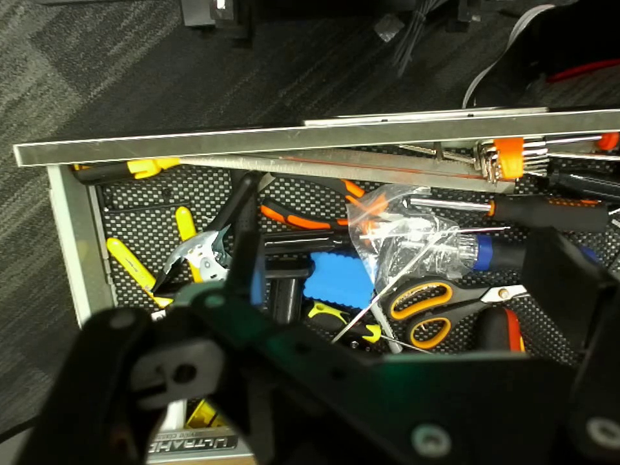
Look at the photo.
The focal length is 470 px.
camera-nearest of the blue block at (338,279) and the point at (170,394) - the point at (170,394)
d_depth(the point at (323,237), the point at (299,347)) - 38.0 cm
Euclidean the blue block at (338,279)–the point at (299,347) - 38.4 cm
dist the point at (407,203) to the point at (308,141) - 12.7 cm
depth at the point at (535,312) - 50.3 cm
the point at (407,203) distance to camera - 46.0 cm
